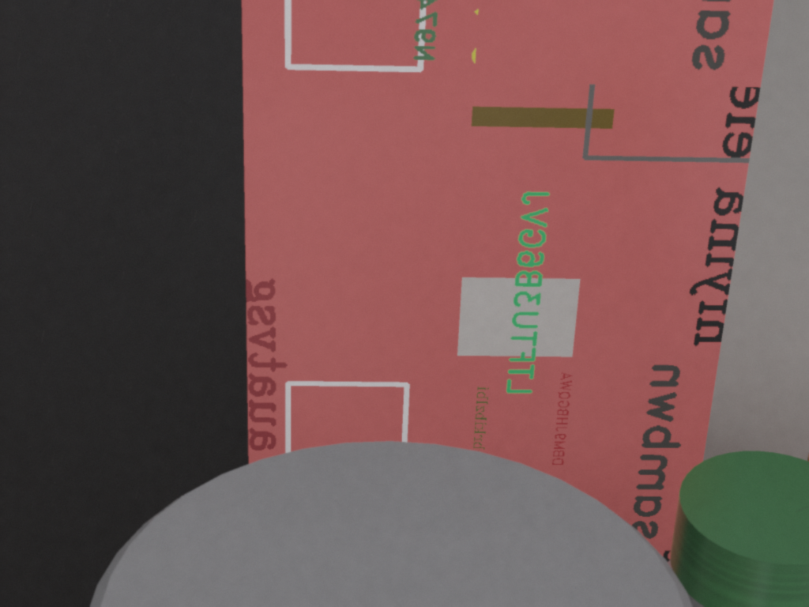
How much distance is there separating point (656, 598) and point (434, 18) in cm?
13.1

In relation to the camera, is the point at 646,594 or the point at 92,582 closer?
the point at 646,594

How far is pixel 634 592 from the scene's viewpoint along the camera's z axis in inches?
8.98

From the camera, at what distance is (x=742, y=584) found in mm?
266

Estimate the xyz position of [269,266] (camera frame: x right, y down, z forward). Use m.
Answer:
(-0.027, -0.007, 0.342)

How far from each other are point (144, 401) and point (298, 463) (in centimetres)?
72.6

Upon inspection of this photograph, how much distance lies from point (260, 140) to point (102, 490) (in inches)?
25.45

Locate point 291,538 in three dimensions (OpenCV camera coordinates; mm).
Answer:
(-16, 33, 235)

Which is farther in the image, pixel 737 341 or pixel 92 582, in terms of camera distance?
pixel 92 582

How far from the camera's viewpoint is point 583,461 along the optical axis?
1.211 ft

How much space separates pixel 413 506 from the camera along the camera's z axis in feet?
0.80

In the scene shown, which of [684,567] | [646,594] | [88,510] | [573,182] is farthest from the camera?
[88,510]

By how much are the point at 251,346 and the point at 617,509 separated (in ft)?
0.30

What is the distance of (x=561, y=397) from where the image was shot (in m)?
0.36

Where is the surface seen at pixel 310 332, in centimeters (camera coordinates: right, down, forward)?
(-1.9, 0.6, 35.0)

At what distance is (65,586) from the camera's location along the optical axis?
0.93 metres

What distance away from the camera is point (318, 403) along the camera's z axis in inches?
14.13

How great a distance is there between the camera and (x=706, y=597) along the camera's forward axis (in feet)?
0.89

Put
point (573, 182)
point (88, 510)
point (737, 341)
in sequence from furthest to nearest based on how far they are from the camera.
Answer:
point (88, 510) > point (737, 341) > point (573, 182)

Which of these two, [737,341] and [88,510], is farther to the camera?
[88,510]

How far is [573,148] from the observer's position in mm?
330

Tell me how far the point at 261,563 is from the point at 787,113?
504 mm

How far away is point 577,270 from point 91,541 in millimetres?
652
